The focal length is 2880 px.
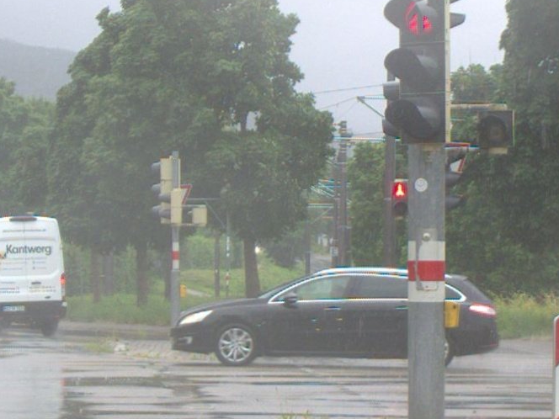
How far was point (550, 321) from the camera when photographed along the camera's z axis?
14.0 metres

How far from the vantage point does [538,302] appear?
46.3 ft

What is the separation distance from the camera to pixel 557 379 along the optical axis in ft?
46.2

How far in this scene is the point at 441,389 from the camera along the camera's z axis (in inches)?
555

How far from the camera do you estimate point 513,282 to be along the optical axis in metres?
14.2
